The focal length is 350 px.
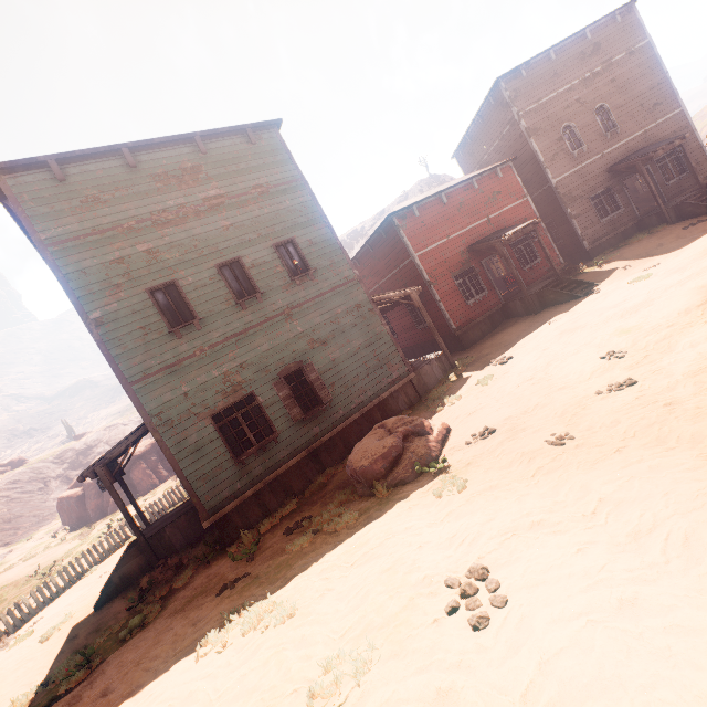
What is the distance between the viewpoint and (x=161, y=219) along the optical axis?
10.2 metres

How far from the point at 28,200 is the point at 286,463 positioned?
31.1 feet

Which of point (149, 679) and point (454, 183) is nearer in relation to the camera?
point (149, 679)

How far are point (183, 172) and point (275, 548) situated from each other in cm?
1080

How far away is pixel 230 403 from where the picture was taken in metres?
9.98

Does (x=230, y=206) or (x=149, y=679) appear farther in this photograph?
(x=230, y=206)

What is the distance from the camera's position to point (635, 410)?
18.0ft

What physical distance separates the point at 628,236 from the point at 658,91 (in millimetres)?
7729

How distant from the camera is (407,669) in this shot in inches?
109

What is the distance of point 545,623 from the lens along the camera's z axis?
8.41ft

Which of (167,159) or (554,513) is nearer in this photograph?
(554,513)

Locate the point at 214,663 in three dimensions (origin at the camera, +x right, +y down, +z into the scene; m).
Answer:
(-1.66, 3.72, 4.24)

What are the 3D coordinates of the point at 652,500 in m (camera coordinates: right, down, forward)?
(2.80, 1.38, 3.31)

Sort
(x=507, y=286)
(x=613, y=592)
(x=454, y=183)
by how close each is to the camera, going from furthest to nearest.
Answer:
(x=507, y=286) → (x=454, y=183) → (x=613, y=592)

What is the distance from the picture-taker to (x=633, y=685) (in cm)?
192

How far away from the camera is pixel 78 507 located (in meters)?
32.6

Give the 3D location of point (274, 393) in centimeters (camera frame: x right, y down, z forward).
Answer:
(-237, 121, 1061)

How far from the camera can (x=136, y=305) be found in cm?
945

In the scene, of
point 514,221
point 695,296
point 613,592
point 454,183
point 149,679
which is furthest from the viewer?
point 514,221

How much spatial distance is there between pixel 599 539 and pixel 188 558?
36.5ft

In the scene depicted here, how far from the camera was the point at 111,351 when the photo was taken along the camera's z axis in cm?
898

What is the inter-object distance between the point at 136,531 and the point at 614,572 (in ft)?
40.6

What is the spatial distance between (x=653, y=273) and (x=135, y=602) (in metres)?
18.7
